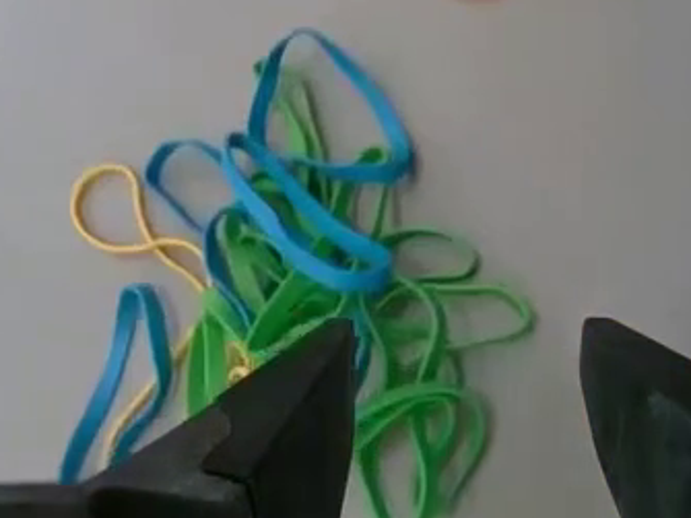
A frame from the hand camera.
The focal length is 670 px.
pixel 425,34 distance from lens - 22.9 cm
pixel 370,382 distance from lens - 18.8 cm
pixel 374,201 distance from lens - 21.8 cm
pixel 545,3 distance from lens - 21.7 cm
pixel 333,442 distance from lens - 8.8 cm
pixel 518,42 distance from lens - 21.6 cm
